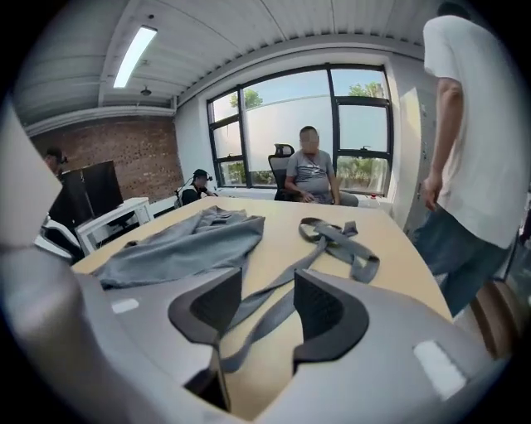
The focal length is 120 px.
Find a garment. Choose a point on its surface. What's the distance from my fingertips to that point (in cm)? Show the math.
Where the fingertips would meet: pixel (261, 267), depth: about 10.7 cm
Garment: pixel (310, 172), depth: about 120.7 cm
Ahead = object depth - fingertip depth = 120.7 - 10.7 = 110.0 cm
Right of the fingertips: about 42.6 cm
Down from the fingertips: about -42.1 cm
Total distance = sqrt(ahead^2 + right^2 + down^2) = sqrt(110.0^2 + 42.6^2 + (-42.1)^2) = 125.2 cm
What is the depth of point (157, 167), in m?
2.323
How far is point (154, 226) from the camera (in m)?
0.418
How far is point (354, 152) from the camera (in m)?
1.614
